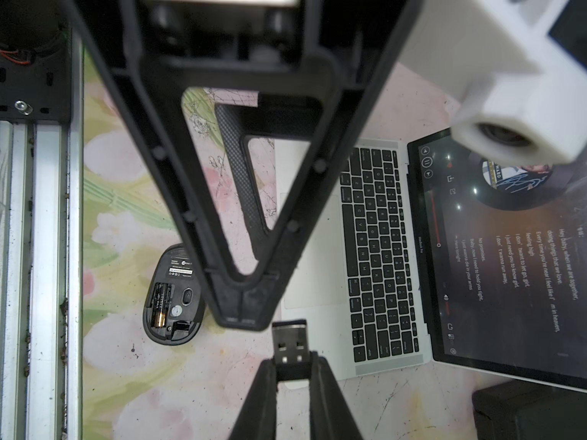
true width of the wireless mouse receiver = 1.2 centimeters.
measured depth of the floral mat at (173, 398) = 27.5 centimeters.
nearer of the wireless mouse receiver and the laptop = The wireless mouse receiver.
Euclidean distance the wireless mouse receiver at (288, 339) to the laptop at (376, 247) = 30.0 centimeters.
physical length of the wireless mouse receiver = 2.0 centimeters.
